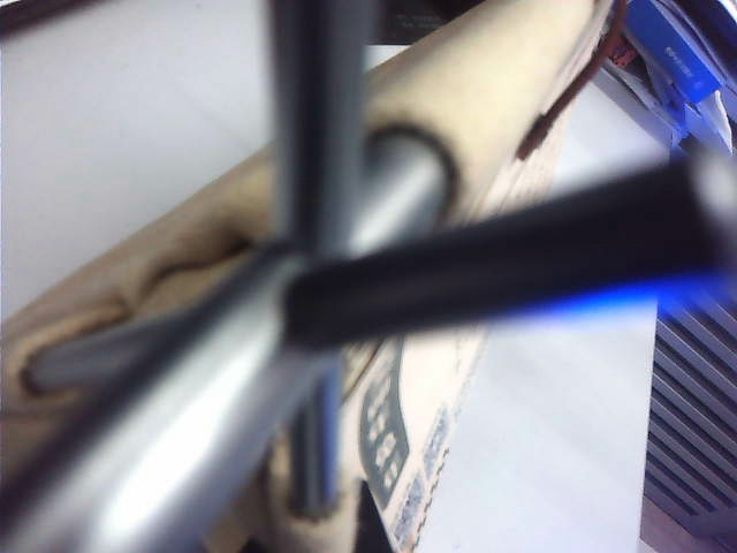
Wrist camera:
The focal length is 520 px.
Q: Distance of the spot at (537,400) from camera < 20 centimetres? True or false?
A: false
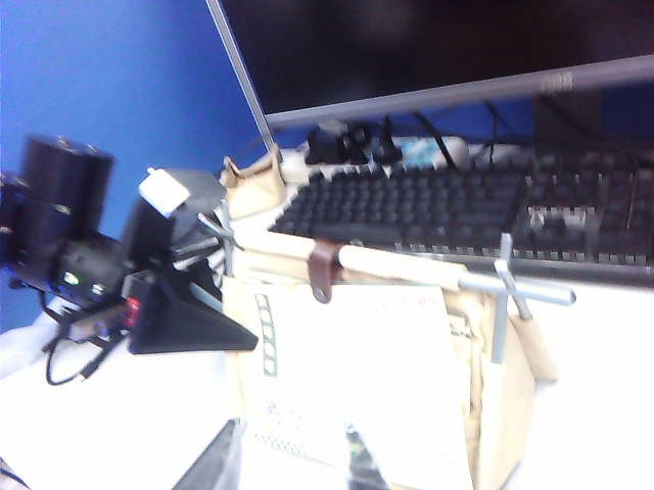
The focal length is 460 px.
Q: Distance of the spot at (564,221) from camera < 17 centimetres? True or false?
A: false
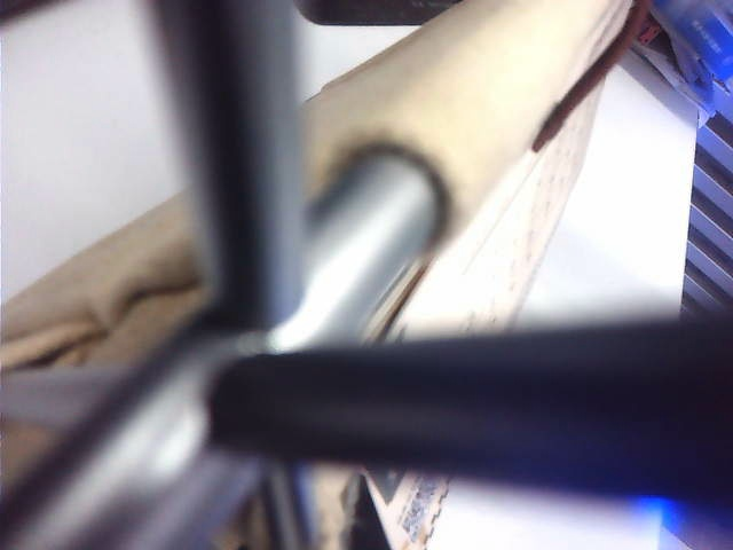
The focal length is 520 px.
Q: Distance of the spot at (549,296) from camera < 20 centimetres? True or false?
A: false
